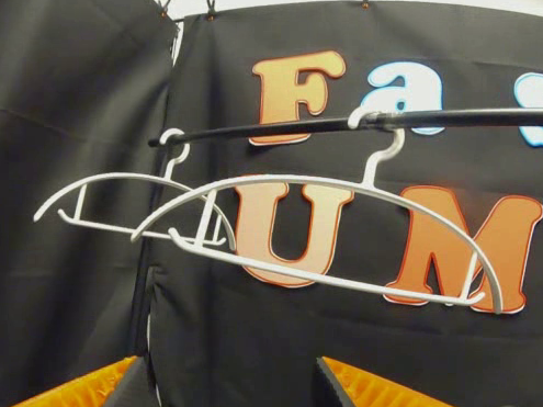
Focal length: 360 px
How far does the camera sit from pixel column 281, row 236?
~0.882 m.

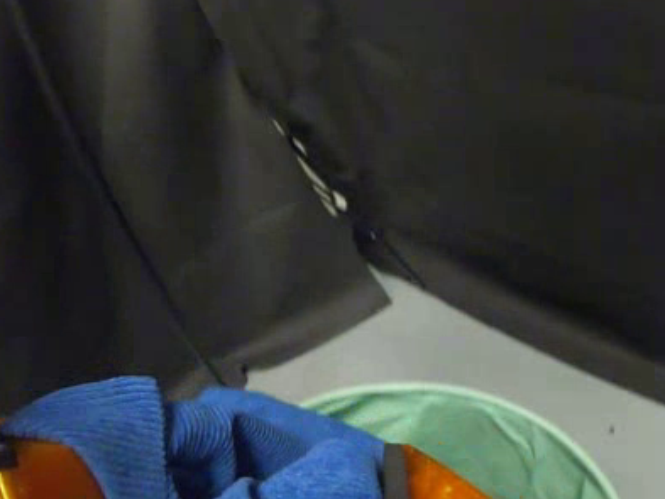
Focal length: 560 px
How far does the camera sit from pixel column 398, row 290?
~1.243 m.

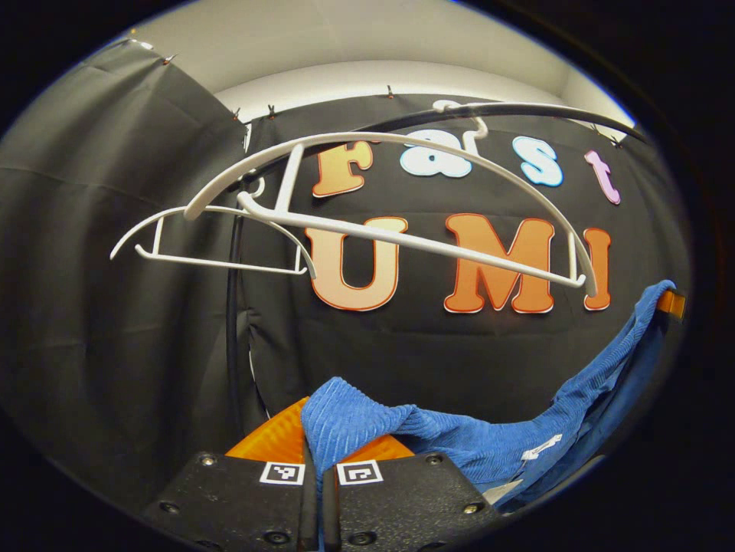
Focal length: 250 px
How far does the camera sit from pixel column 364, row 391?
~0.715 m.

